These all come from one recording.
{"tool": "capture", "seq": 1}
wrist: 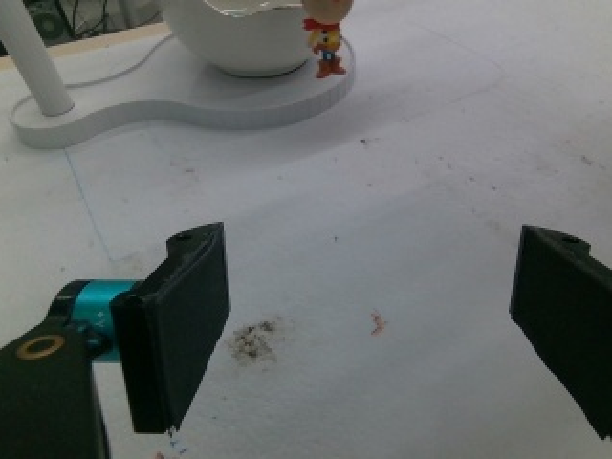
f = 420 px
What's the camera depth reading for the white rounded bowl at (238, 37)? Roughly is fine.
277 mm
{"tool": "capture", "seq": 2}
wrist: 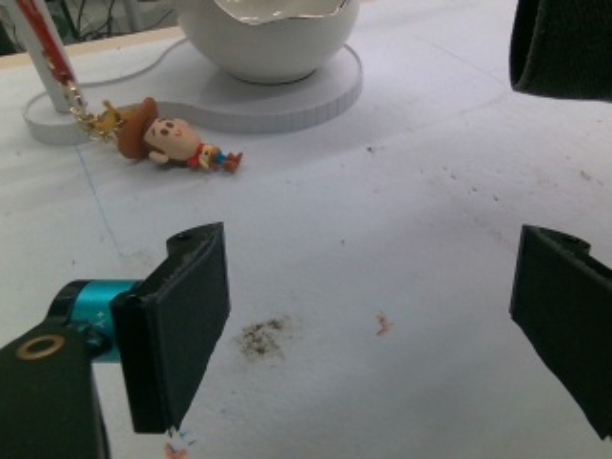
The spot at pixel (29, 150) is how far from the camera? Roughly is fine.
292 mm
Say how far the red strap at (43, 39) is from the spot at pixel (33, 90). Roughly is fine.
127 mm
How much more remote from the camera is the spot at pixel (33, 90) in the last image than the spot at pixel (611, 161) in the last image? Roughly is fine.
53 mm
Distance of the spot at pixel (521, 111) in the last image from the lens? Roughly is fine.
347 mm
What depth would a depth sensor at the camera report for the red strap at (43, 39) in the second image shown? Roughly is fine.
241 mm
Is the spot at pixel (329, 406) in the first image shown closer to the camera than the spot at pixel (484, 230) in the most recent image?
Yes
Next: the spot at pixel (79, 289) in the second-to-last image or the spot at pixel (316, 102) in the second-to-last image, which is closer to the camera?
The spot at pixel (79, 289) in the second-to-last image
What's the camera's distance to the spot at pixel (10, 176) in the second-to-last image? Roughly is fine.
271 mm
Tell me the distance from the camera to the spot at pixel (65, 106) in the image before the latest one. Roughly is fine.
297 mm
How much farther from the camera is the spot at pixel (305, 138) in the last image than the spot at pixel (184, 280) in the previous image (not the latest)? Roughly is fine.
226 mm
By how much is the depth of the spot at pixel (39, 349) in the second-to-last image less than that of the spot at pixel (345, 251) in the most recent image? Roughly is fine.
160 mm
